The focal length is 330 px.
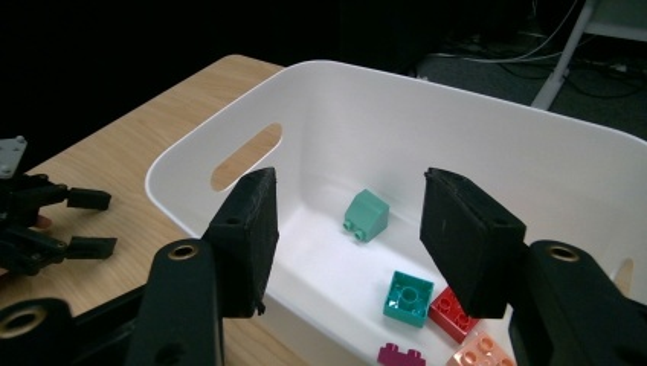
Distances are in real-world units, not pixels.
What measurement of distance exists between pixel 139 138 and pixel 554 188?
1.684ft

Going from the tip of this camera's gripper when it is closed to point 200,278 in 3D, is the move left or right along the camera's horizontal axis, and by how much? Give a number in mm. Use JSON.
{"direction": "left", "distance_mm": 31}

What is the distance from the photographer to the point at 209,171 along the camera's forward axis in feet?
0.821

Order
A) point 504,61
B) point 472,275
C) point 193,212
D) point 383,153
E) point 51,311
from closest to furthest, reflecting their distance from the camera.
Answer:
point 51,311
point 472,275
point 193,212
point 383,153
point 504,61

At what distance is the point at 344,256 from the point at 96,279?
9.77 inches

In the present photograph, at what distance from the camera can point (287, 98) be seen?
11.35 inches

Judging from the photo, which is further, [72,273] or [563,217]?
[72,273]

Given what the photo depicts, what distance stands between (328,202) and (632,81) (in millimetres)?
1911

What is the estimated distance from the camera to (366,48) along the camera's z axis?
1448 millimetres

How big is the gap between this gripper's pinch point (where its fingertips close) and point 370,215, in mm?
199

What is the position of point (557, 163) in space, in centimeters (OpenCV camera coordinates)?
(15.2, -1.2, 21.3)

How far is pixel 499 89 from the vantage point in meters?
1.604

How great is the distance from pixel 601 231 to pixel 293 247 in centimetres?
23.8

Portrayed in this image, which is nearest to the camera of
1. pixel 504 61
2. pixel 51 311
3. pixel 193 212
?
pixel 51 311

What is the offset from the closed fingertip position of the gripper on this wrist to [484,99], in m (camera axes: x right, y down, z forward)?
(0.099, -0.062, 0.108)

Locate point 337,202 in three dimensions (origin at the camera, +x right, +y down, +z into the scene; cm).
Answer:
(1.6, 2.1, 35.6)

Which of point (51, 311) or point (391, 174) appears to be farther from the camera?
point (391, 174)

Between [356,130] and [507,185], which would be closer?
[507,185]

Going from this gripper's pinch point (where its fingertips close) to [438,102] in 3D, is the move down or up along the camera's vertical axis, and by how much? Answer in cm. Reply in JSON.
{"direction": "up", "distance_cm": 6.5}

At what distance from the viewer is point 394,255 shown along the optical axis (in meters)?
0.307

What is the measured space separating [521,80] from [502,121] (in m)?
1.735

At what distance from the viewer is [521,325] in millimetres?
71

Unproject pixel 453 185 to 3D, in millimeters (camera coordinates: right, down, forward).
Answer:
(36, 1, 91)

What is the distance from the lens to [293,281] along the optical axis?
0.300 meters

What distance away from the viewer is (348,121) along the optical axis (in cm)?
30.5

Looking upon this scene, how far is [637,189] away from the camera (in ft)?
0.601
